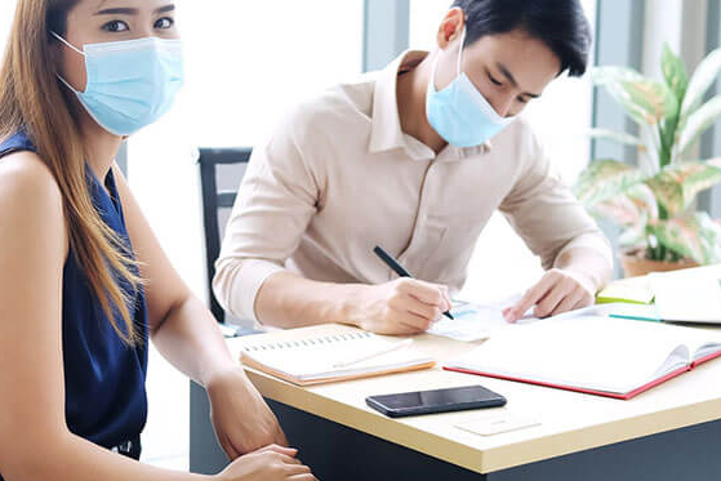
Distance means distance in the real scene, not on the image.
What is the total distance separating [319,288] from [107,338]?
0.56 m

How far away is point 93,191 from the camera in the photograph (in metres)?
1.59

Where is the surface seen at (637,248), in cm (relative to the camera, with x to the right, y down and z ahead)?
(86, 2, 395)

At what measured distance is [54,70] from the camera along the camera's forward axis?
157 cm

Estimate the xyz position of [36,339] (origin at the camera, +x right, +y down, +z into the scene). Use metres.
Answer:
(-0.35, 0.11, 1.36)

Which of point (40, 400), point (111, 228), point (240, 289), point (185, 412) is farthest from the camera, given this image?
point (185, 412)

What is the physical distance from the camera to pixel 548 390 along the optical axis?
1.56 m

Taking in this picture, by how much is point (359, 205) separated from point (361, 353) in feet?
1.92

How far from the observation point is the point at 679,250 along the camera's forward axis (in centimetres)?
380

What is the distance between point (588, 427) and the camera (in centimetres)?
140

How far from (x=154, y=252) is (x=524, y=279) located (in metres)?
2.78

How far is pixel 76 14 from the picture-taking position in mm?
1569

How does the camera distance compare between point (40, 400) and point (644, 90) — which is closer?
point (40, 400)

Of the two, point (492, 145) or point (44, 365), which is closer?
point (44, 365)

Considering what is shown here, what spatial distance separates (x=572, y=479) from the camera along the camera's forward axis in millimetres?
1449

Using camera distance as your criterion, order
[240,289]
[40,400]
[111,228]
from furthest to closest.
[240,289] → [111,228] → [40,400]

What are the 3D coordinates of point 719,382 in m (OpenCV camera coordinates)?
(0.45, 0.18, 1.59)

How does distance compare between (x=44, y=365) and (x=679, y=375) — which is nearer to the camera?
(x=44, y=365)

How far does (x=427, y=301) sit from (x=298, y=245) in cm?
55

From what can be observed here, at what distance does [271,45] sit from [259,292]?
1.76 metres

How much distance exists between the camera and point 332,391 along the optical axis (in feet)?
5.11

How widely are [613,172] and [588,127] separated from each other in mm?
723

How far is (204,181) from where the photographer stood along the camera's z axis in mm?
2438
